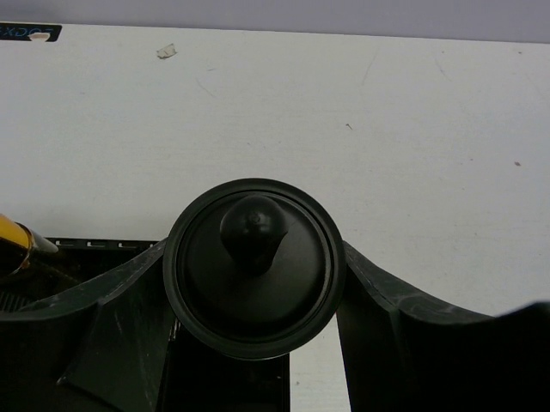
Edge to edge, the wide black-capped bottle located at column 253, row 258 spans 6.0 centimeters.
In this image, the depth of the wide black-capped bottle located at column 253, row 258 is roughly 8.8 centimeters.
